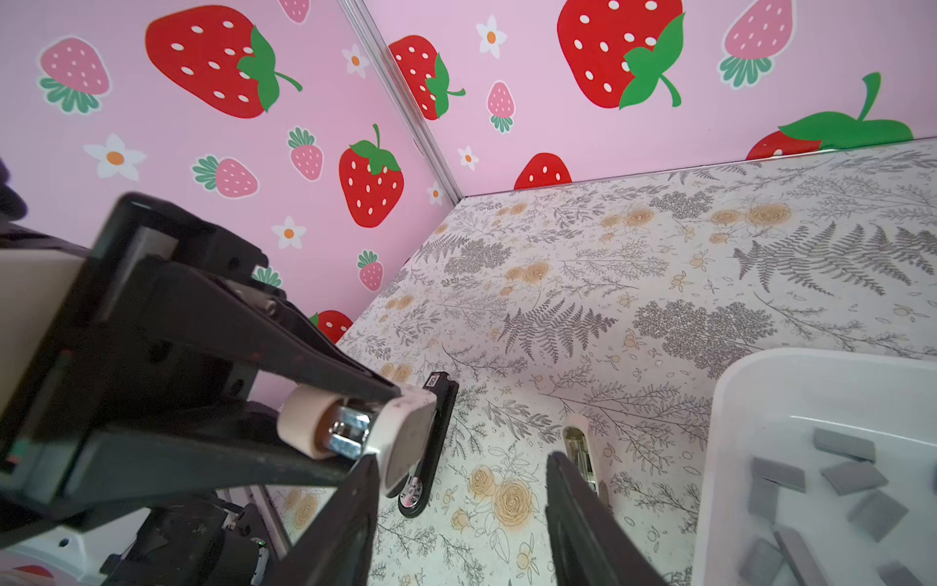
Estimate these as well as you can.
The gripper backs away from the small cream stapler at <309, 421> by moving to the right.
Judged by distance to the camera, the small cream stapler at <309, 421> versus the white tray at <760, 386> is closer.
To reach the small cream stapler at <309, 421>, the white tray at <760, 386> would have to move horizontally in the image, toward the left.
